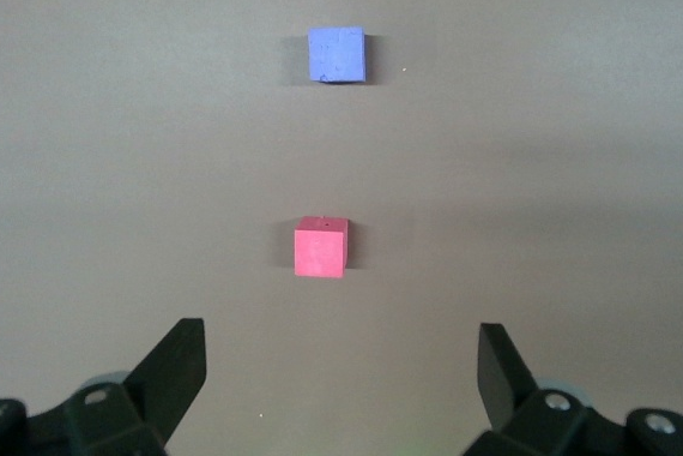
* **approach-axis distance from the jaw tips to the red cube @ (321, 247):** 0.40 m
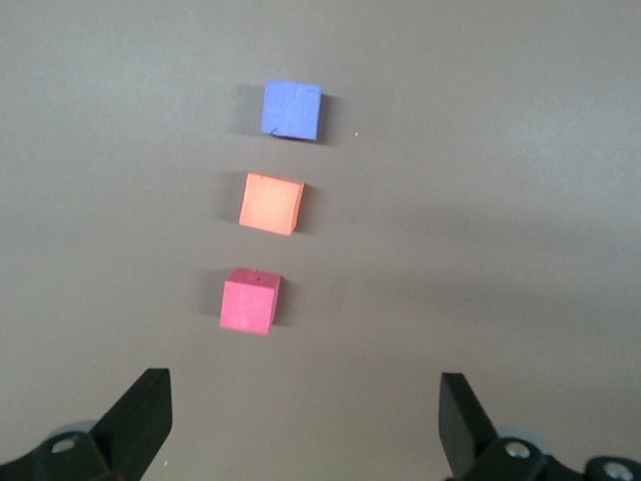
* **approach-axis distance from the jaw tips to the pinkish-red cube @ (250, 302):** 0.38 m
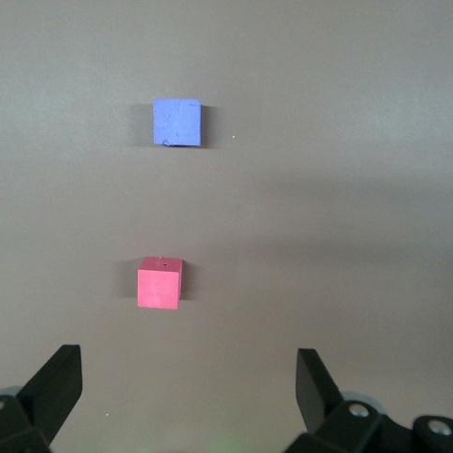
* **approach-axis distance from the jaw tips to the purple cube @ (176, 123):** 0.34 m
